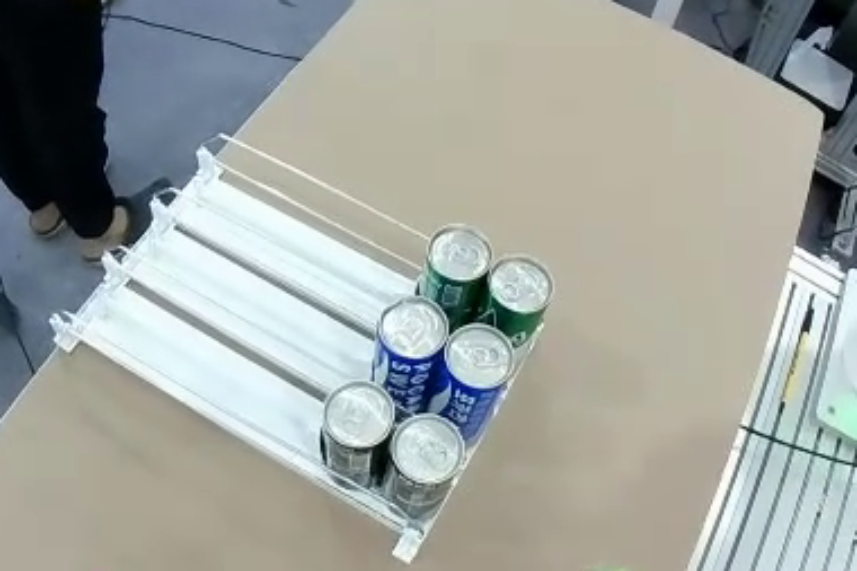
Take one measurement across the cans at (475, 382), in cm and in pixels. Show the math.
Real size ≈ 4.6 cm
Opposite edges: (442, 366), (499, 394)
Apparent size = √((499 - 442)² + (394 - 366)²) = 64 px
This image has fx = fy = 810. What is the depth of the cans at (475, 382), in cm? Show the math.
Depth = focal length · real size / apparent size = 810 · 4.6 / 64 = 58.2 cm
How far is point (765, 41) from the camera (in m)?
1.759
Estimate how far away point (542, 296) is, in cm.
60.8
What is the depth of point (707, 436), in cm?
71.7
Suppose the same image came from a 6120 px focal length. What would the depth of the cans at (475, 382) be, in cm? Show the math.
Depth = focal length · real size / apparent size = 6120 · 4.6 / 64 = 439.9 cm
